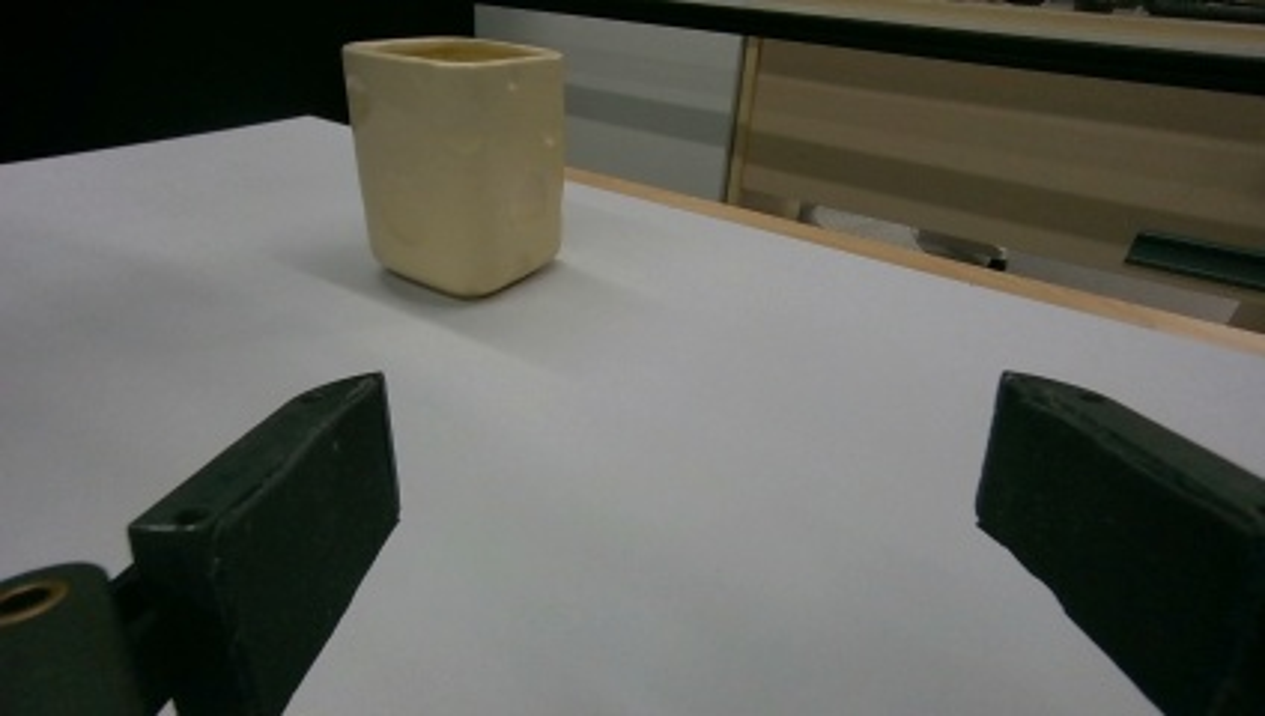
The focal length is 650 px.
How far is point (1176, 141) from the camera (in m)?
1.087
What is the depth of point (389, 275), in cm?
34.1
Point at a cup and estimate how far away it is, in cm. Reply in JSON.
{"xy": [454, 96], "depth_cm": 26.6}
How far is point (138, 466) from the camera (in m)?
0.209
